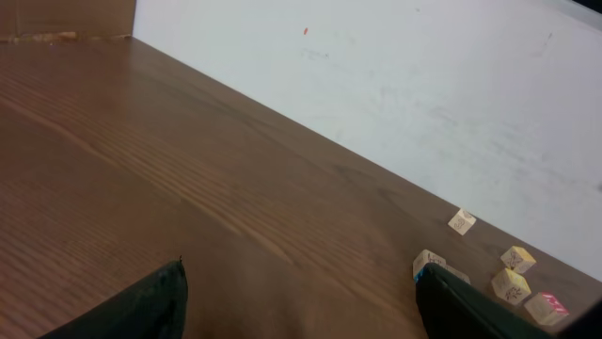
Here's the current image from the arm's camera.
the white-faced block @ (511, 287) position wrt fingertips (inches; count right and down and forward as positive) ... (11.2, 9.9, 9.0)
